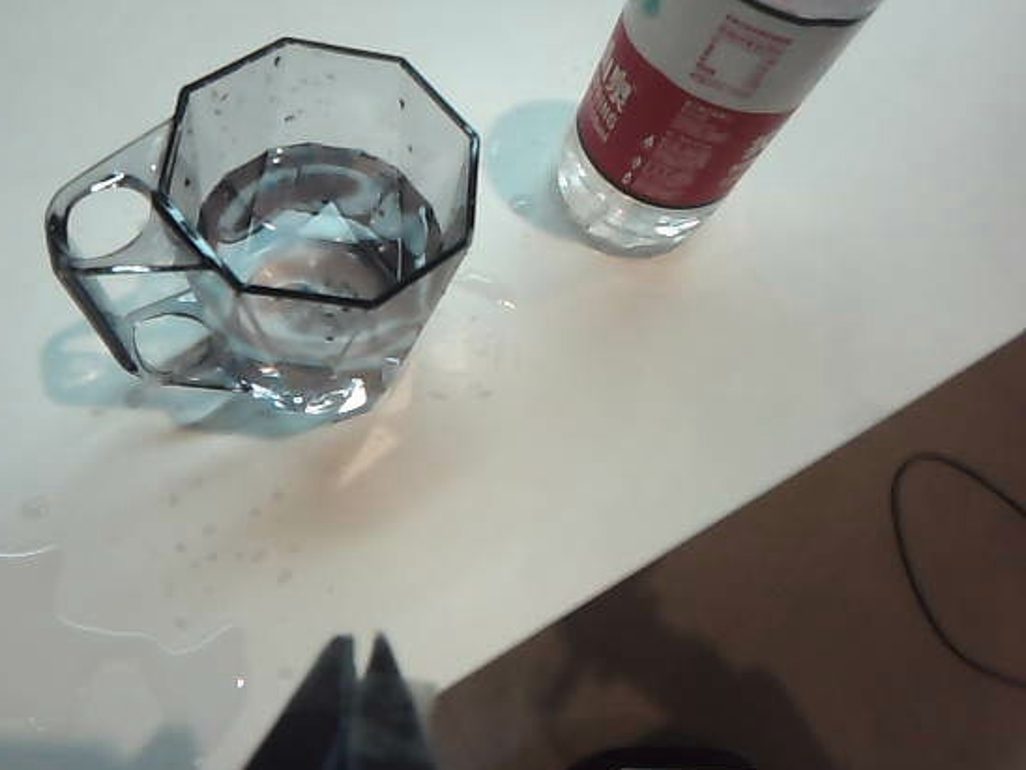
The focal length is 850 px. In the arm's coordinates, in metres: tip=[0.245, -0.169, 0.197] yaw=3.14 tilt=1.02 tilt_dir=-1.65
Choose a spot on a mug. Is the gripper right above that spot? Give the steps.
Mug: pixel (306, 235)
Spot straight below the gripper: (329, 752)
Gap right in the image ~ -0.022 m
Gap up in the image ~ 0.165 m
Image right, in the arm's axes = (cos(yaw), sin(yaw)) = (cos(3.14), sin(3.14)) = (-1.000, 0.002)
Image up, in the arm's axes = (-sin(yaw), cos(yaw)) = (-0.002, -1.000)
Move = gap right * image right + gap up * image up = -0.022 * (-1.000, 0.002) + 0.165 * (-0.002, -1.000) = (0.022, -0.165) m
Target = tip + move = (0.245, -0.169) + (0.022, -0.165) = (0.267, -0.334) m
Length of the move = sqrt(0.022**2 + (-0.165)**2) = 0.166 m
Lined up (within 0.02 m)? 0.166 >= 0.02, so no
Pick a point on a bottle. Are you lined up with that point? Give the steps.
Bottle: pixel (708, 66)
Spot straight below the gripper: (329, 752)
Gap right in the image ~ 0.093 m
Gap up in the image ~ 0.175 m
Image right, in the arm's axes = (cos(yaw), sin(yaw)) = (cos(3.14), sin(3.14)) = (-1.000, 0.002)
Image up, in the arm's axes = (-sin(yaw), cos(yaw)) = (-0.002, -1.000)
Move = gap right * image right + gap up * image up = 0.093 * (-1.000, 0.002) + 0.175 * (-0.002, -1.000) = (-0.093, -0.175) m
Target = tip + move = (0.245, -0.169) + (-0.093, -0.175) = (0.152, -0.344) m
Length of the move = sqrt((-0.093)**2 + (-0.175)**2) = 0.198 m
Lined up (within 0.02 m)? 0.198 >= 0.02, so no
